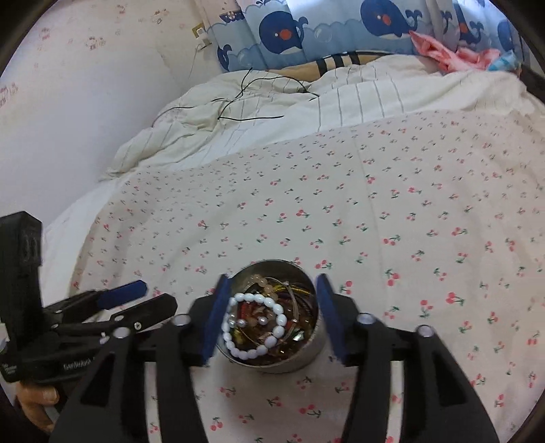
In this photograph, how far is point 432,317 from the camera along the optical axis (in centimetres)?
12.4

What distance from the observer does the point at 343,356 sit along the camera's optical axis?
62 millimetres

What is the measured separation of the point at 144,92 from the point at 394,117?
1010 millimetres

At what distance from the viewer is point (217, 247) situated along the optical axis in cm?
28.7

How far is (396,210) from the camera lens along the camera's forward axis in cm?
21.4

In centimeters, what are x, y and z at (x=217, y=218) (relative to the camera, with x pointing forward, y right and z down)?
(32.6, -8.9, -1.6)

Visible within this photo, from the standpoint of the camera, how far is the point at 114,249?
356 mm

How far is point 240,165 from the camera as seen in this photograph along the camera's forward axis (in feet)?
1.466

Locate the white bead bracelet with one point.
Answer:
(253,329)

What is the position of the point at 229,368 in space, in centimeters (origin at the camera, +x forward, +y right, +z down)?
(17.0, -4.3, 13.7)

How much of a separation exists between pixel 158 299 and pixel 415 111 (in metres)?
0.578

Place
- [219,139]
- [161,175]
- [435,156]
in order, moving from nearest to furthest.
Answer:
[435,156], [161,175], [219,139]

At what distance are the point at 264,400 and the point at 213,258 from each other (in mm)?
191

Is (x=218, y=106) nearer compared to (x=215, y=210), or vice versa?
(x=215, y=210)

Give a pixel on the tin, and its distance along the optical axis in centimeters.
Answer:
(300,357), 13.1 centimeters

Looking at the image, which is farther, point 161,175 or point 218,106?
point 218,106

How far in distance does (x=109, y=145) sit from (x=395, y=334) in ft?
3.087

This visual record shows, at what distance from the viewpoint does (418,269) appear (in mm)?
158

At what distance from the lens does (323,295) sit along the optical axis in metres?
0.101
